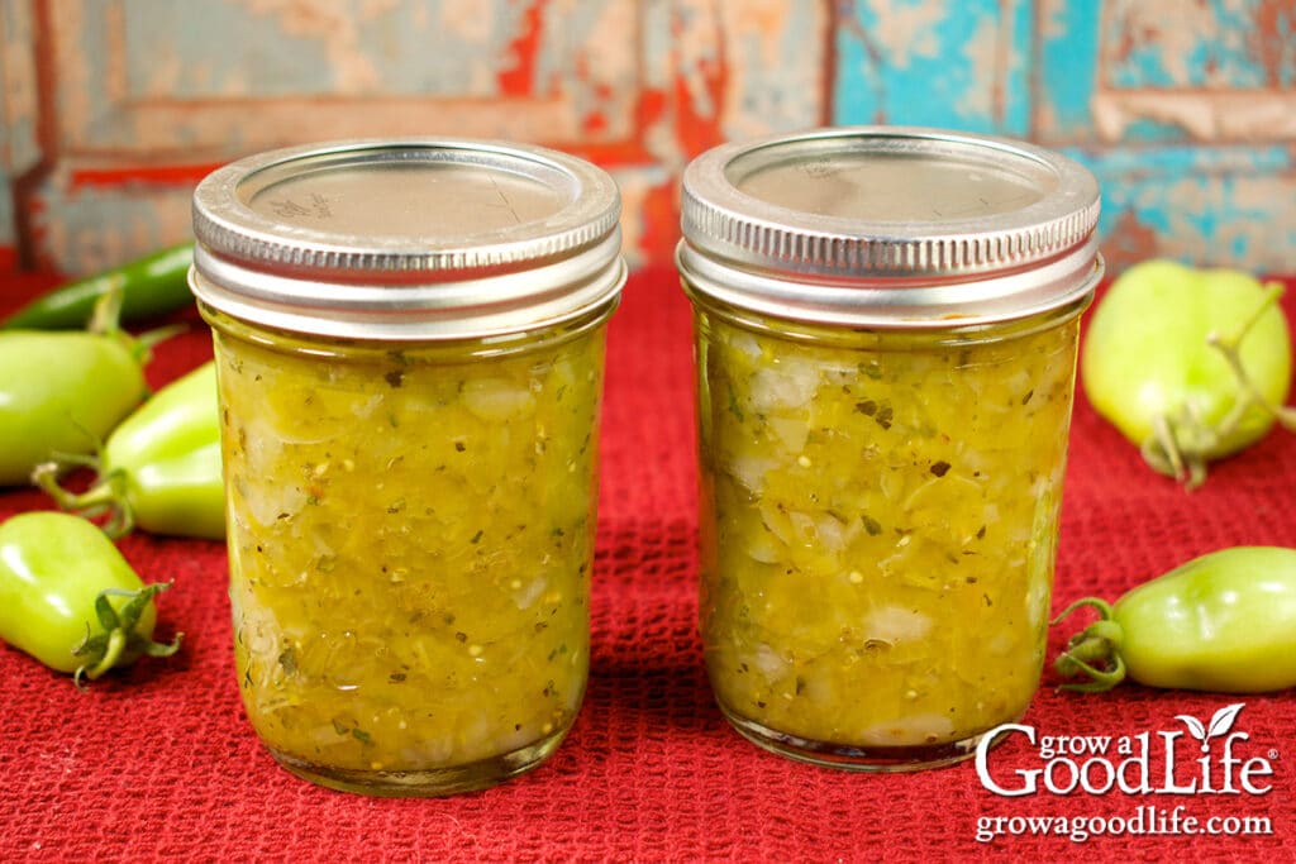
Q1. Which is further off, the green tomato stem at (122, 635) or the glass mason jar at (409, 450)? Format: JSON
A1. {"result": "green tomato stem"}

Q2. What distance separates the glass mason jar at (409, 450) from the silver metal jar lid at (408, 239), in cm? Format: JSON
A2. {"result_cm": 3.6}

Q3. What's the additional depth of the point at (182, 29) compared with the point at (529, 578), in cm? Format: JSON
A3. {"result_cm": 28.6}

